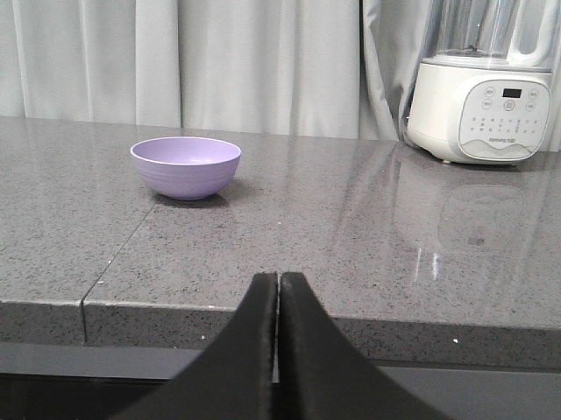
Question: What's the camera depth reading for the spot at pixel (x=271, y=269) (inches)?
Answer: 15.5 inches

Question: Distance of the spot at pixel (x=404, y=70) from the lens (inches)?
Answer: 36.3 inches

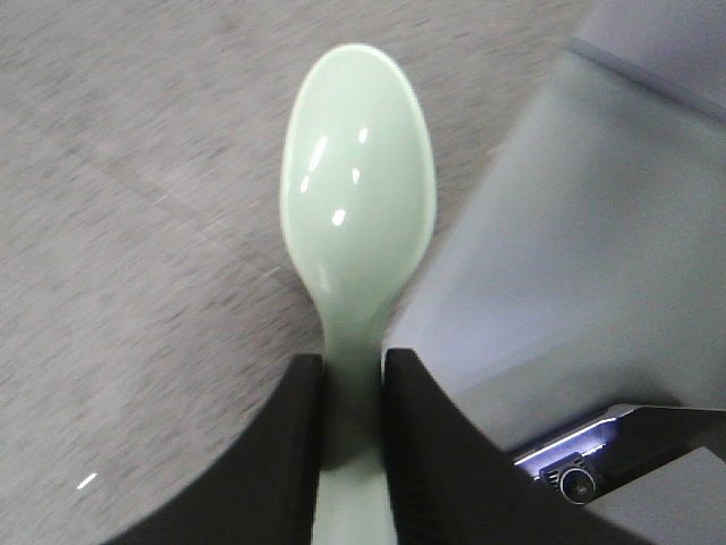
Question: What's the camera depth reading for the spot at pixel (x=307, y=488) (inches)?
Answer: 3.2 inches

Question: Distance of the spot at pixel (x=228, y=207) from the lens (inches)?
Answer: 10.2 inches

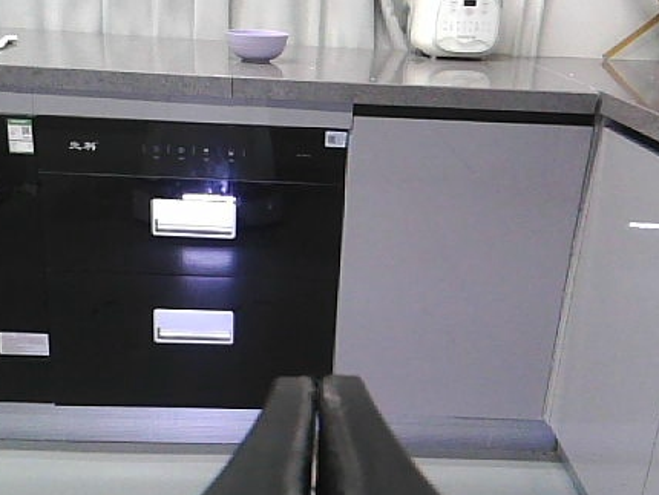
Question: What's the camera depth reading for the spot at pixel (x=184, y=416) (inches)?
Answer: 65.0 inches

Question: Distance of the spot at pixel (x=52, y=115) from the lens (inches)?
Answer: 55.1 inches

